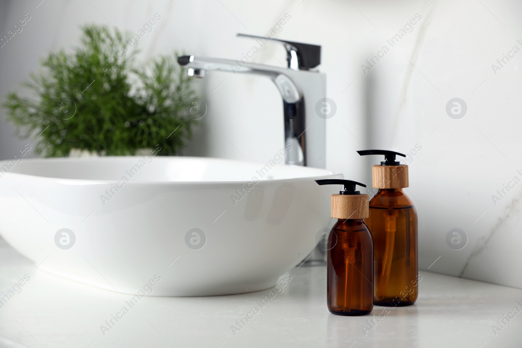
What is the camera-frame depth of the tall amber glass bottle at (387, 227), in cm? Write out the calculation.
Opposite edges: (384, 150), (399, 305)
Real size across the line of sight ≈ 15.7 cm
Apparent size = √((399 − 384)² + (305 − 150)²) = 156 px
Focal length ≈ 1460 px
Distance from the camera = focal length × real size / apparent size = 1460 × 15.7 / 156 = 146.9 cm
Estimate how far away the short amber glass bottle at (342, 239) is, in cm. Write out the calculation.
Opposite edges: (341, 179), (354, 315)
Real size across the line of sight ≈ 13.3 cm
Apparent size = √((354 − 341)² + (315 − 179)²) = 137 px
Distance from the camera = focal length × real size / apparent size = 1460 × 13.3 / 137 = 141.7 cm
